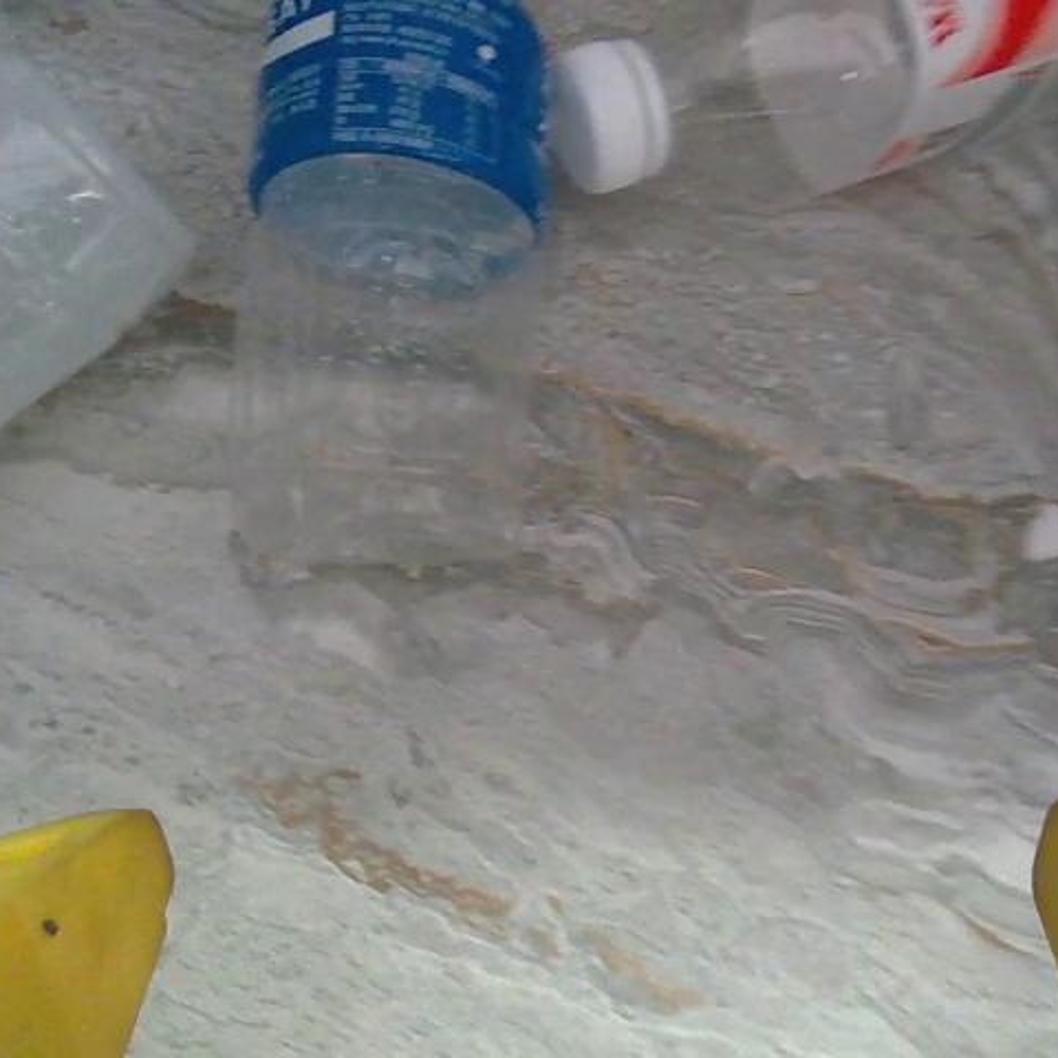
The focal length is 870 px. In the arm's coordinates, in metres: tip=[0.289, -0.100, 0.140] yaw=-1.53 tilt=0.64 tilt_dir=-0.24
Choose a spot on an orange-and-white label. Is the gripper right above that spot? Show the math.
Orange-and-white label: at (979, 49)
Spot straight below the gripper: (500, 754)
Offset right in the picture ≈ 0.104 m
Offset up in the picture ≈ 0.160 m
Picture right, in the arm's axes = (cos(yaw), sin(yaw)) = (cos(-1.53), sin(-1.53)) = (0.041, -0.999)
Picture up, in the arm's axes = (-sin(yaw), cos(yaw)) = (0.999, 0.041)
Move = offset right × picture right + offset up × picture up = 0.104 × (0.041, -0.999) + 0.160 × (0.999, 0.041) = (0.164, -0.097) m
New position = tip + move = (0.289, -0.100) + (0.164, -0.097) = (0.453, -0.197) m
Length of the move = √(0.164² + (-0.097)²) = 0.191 m
Lined up (within 0.02 m)? 0.191 ≥ 0.02, so no
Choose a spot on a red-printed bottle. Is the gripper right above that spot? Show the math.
Red-printed bottle: at (867, 87)
Spot straight below the gripper: (500, 754)
Offset right in the picture ≈ 0.079 m
Offset up in the picture ≈ 0.154 m
Picture right, in the arm's axes = (cos(yaw), sin(yaw)) = (cos(-1.53), sin(-1.53)) = (0.041, -0.999)
Picture up, in the arm's axes = (-sin(yaw), cos(yaw)) = (0.999, 0.041)
Move = offset right × picture right + offset up × picture up = 0.079 × (0.041, -0.999) + 0.154 × (0.999, 0.041) = (0.157, -0.073) m
New position = tip + move = (0.289, -0.100) + (0.157, -0.073) = (0.446, -0.173) m
Length of the move = √(0.157² + (-0.073)²) = 0.173 m
Lined up (within 0.02 m)? 0.173 ≥ 0.02, so no
